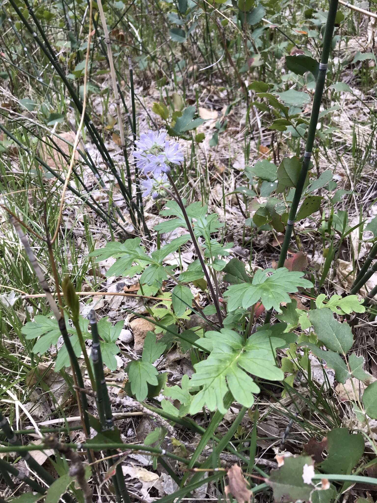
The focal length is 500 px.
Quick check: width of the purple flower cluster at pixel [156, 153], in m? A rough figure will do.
Roughly 0.05 m
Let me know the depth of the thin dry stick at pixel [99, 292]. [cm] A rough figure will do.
Roughly 53 cm
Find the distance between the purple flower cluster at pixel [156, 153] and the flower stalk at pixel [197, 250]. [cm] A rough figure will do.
Roughly 10 cm
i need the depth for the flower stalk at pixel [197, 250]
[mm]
Roughly 493 mm
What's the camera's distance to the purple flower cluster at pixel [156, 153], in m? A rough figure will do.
Roughly 0.50 m
